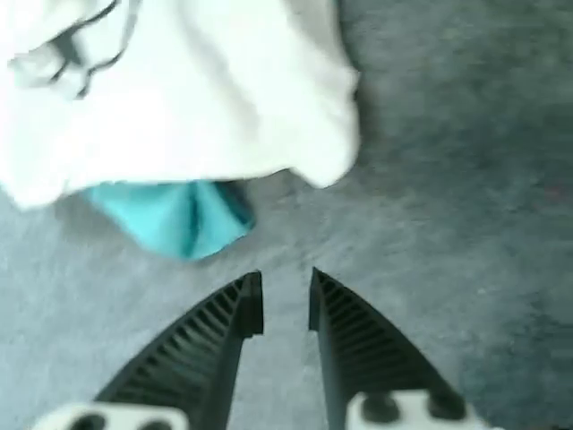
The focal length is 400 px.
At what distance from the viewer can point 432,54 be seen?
211 mm

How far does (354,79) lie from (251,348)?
16.7cm

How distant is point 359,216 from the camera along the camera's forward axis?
22.3 cm

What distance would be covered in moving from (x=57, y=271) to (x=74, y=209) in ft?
0.155

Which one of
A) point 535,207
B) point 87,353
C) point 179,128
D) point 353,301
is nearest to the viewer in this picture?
point 353,301

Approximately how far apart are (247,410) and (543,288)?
0.579ft

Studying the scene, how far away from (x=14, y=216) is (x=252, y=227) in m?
0.191

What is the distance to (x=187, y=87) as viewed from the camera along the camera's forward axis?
0.222 m

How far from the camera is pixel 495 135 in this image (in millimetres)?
203

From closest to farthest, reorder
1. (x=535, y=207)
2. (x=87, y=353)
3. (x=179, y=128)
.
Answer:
(x=535, y=207) → (x=179, y=128) → (x=87, y=353)

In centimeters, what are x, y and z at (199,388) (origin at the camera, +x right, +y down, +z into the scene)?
(-1.8, 3.6, 8.4)

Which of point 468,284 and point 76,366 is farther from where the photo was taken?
point 76,366

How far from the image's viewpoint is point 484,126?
20.4 cm

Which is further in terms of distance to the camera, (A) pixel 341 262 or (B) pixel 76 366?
(B) pixel 76 366

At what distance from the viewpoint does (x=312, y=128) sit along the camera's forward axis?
201 millimetres

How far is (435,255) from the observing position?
21.2cm

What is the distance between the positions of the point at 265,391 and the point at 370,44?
20.7cm

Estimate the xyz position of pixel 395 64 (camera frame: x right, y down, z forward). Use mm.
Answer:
(59, -81, 217)

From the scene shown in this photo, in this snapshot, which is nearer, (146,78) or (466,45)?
(466,45)

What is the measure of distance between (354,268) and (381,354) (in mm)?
133

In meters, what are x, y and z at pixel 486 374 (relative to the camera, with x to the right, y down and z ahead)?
(0.102, 0.080, 0.204)

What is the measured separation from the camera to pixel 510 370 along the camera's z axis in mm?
201

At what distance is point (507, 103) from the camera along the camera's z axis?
201mm
